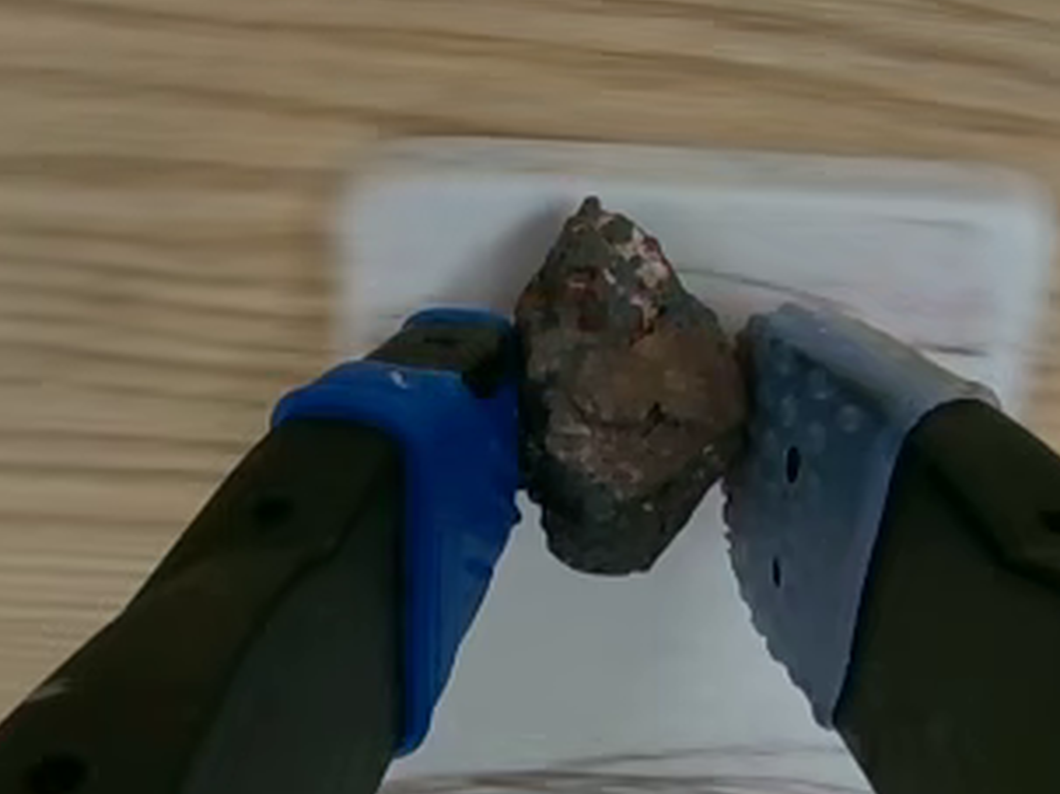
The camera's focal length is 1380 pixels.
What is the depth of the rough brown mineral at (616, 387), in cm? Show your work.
Real span ≈ 2.2 cm
Endpoints: (522, 391), (742, 382)
Span in the image = √((742 − 522)² + (391 − 382)²) = 220 px
Distance from the camera = focal length × real span / span in the image = 1380 × 2.2 / 220 = 13.8 cm
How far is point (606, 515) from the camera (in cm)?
14.1
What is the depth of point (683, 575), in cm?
13.5
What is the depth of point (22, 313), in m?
0.13
